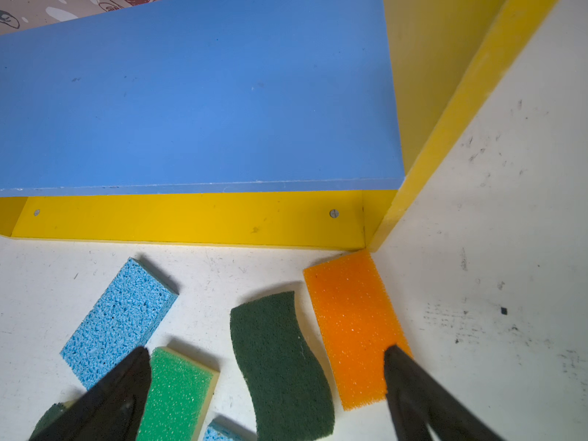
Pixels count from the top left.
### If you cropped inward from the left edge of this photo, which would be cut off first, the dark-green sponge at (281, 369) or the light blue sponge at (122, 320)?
the light blue sponge

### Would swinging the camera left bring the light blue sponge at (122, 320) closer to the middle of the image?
yes

